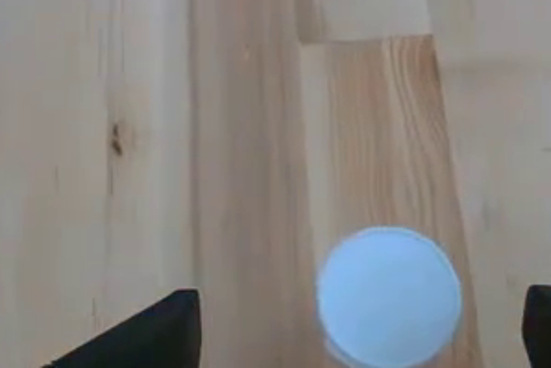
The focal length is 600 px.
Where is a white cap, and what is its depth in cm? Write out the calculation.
Location: (389, 287)
Edge pixels: (318, 302), (461, 302)
Span in the image = 461 - 318 = 143 px
True span ≈ 2.6 cm
Distance from the camera = focal length × true span / span in the image = 600 × 2.6 / 143 = 10.9 cm
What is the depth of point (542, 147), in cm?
18.0
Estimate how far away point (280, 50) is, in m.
0.192
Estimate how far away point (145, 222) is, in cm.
17.7
